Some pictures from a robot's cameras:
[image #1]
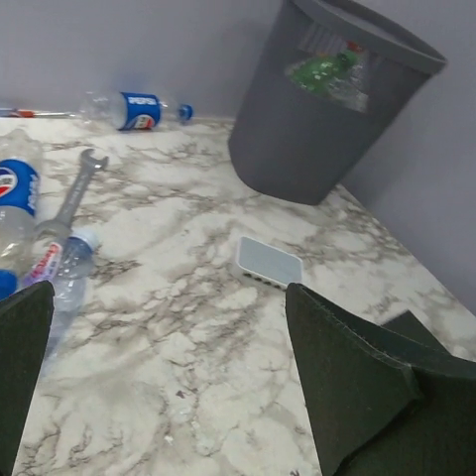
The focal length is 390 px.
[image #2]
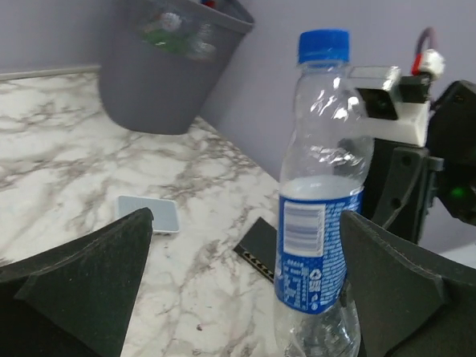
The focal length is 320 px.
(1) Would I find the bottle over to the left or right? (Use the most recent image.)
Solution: Right.
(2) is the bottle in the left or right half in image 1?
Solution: Left.
